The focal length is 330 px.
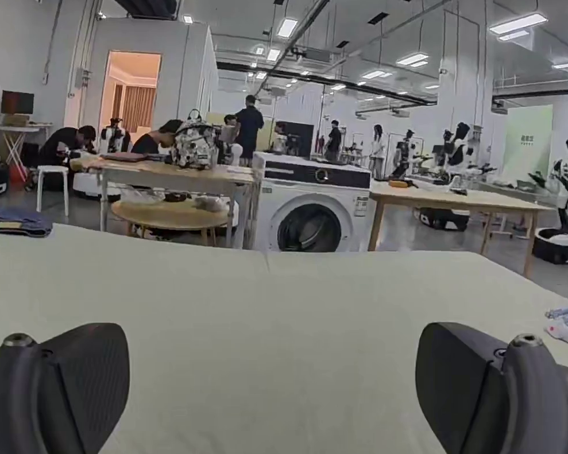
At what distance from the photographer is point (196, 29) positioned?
5.462 meters

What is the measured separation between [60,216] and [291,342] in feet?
9.912

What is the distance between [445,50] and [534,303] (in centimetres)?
724.5

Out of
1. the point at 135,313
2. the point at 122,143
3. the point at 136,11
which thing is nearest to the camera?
the point at 135,313

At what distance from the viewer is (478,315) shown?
80.1cm

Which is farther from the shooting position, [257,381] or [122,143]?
[122,143]

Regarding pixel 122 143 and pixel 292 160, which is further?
pixel 122 143

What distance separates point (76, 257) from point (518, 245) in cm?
498.4

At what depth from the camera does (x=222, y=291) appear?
2.694ft

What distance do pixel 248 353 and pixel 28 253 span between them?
0.654 meters

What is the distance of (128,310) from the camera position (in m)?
0.636

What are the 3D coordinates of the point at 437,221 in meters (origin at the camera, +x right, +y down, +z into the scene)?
(2.158, -0.019, 4.314)

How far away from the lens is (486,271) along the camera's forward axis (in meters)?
1.147

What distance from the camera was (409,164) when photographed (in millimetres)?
6677

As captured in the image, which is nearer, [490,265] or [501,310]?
[501,310]

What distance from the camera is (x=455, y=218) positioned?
4301 mm

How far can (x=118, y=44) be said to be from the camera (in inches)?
204.43

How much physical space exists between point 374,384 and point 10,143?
5068 millimetres

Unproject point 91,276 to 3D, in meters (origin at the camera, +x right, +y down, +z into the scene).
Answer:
(-0.473, 0.140, 0.722)

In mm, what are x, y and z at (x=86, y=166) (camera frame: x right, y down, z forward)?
(-994, -278, 1428)

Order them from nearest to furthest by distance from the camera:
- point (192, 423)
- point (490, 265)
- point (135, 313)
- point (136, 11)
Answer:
point (192, 423) → point (135, 313) → point (490, 265) → point (136, 11)

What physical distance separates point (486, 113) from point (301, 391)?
24.786ft

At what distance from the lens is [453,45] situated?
5.784 m
